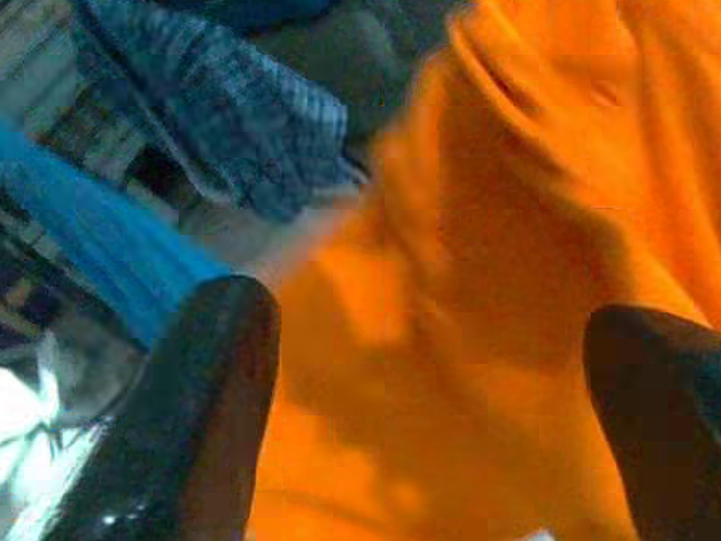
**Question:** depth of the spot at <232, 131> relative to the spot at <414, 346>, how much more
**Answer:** 66.0 cm

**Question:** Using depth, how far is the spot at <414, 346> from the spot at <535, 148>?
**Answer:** 6.4 cm

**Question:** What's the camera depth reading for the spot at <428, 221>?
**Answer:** 16.1 cm

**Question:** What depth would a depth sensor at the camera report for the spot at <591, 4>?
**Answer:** 14.2 cm

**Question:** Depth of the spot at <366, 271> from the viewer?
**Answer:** 17.6 cm

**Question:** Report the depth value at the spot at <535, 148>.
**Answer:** 13.7 cm

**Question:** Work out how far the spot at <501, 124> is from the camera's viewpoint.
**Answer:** 14.2 cm

